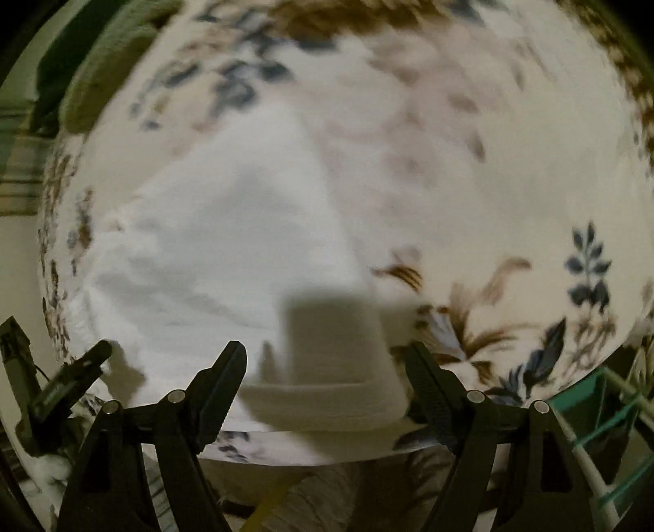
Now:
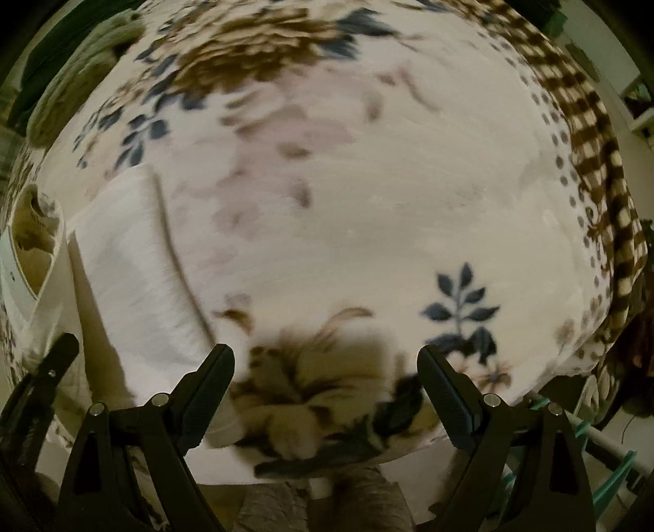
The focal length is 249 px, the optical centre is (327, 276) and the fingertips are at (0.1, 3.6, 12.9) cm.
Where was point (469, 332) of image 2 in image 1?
[594, 284]
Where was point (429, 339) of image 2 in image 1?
[569, 289]
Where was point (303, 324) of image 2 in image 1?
[473, 277]
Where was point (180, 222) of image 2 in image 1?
[336, 166]
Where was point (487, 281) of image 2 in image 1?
[603, 238]
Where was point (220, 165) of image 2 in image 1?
[382, 106]
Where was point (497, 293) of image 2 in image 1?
[609, 249]
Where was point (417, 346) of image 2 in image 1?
[562, 295]
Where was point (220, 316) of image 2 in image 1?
[383, 273]
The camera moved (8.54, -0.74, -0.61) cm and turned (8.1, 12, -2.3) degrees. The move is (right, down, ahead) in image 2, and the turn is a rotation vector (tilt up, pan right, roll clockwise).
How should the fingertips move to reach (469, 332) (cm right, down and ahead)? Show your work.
Match in image 1: (594, 284)
Lens distortion: too large to triangulate
Depth ≈ 16.5 cm
Right of the camera ≈ 10.9 cm
Down from the camera ≈ 4.3 cm
Offset = (right, down, depth) - fingertips = (10.9, 4.3, 16.5) - (0.1, 3.6, 12.9) = (10.8, 0.7, 3.6) cm
Between the fingers? no
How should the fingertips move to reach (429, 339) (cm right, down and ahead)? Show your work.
Match in image 1: (569, 289)
Lens distortion: too large to triangulate
Depth ≈ 16.6 cm
Right of the camera ≈ 7.4 cm
Down from the camera ≈ 4.5 cm
Offset = (right, down, depth) - fingertips = (7.4, 4.5, 16.6) - (0.1, 3.6, 12.9) = (7.3, 0.9, 3.7) cm
Between the fingers? no
